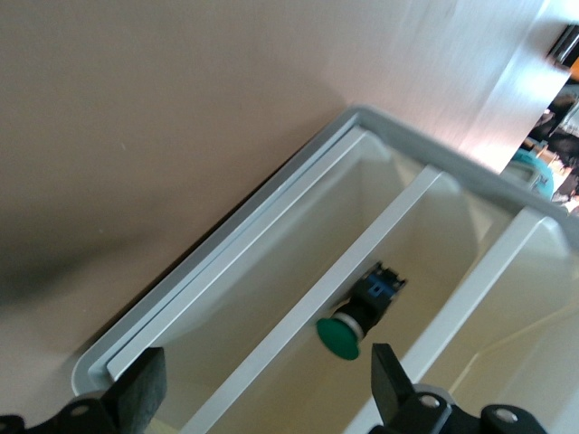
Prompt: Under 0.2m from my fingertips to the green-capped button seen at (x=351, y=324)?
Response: yes

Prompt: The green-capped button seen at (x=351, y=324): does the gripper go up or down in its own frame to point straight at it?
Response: down

